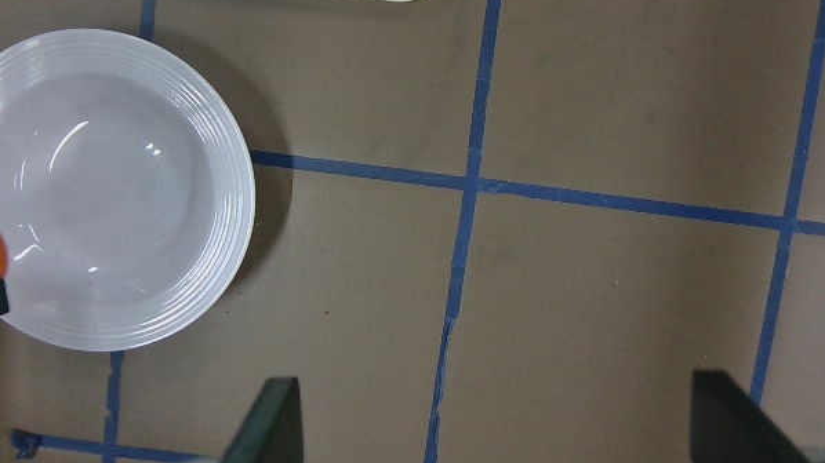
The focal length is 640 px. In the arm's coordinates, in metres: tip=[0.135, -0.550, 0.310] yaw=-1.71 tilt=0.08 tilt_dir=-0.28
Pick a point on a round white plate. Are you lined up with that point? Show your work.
Round white plate: pixel (127, 177)
Where the gripper would land: (458, 221)
Offset right in the picture ≈ -0.238 m
Offset up in the picture ≈ 0.040 m
Picture right, in the arm's axes = (cos(yaw), sin(yaw)) = (cos(-1.71), sin(-1.71)) = (-0.139, -0.990)
Picture up, in the arm's axes = (-sin(yaw), cos(yaw)) = (0.990, -0.139)
Move = offset right × picture right + offset up × picture up = -0.238 × (-0.139, -0.990) + 0.040 × (0.990, -0.139) = (0.073, 0.230) m
New position = tip + move = (0.135, -0.550) + (0.073, 0.230) = (0.208, -0.320) m
Length of the move = √(0.073² + 0.230²) = 0.241 m
Lined up (within 0.02 m)? 0.241 ≥ 0.02, so no
